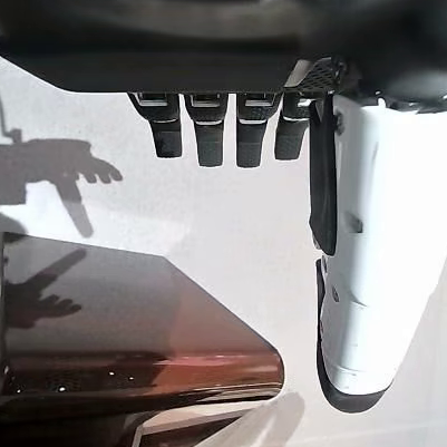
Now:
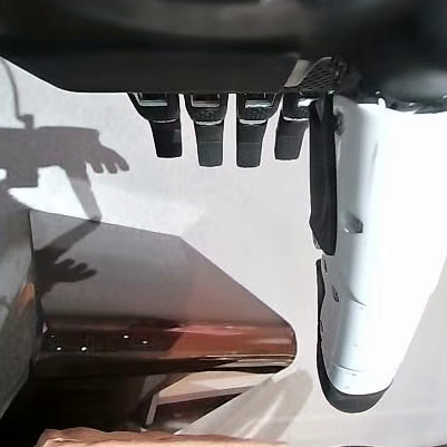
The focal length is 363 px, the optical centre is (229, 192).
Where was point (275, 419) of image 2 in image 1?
[266, 445]
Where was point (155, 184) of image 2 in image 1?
[138, 203]
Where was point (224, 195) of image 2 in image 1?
[210, 213]
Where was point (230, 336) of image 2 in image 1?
[214, 366]
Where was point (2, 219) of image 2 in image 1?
out of view
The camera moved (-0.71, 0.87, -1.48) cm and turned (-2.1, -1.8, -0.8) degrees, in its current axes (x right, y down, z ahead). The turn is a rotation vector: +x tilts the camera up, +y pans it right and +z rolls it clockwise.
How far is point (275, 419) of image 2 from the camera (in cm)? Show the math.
In image 1: (266, 445)
Lens distortion: small
Corrected for the turn = (266, 445) rotated by (2.1, 1.8, 0.8) degrees = (273, 427)
Parallax in y = 427 − 419 = 8 px, too small to triangulate
Estimated depth ≈ 96.5 cm
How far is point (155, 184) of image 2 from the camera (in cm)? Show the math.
In image 1: (138, 203)
Lens distortion: small
Corrected for the turn = (138, 203) rotated by (2.1, 1.8, 0.8) degrees = (150, 188)
Parallax in x = 150 − 155 = -5 px, too small to triangulate
Estimated depth ≈ 74.5 cm
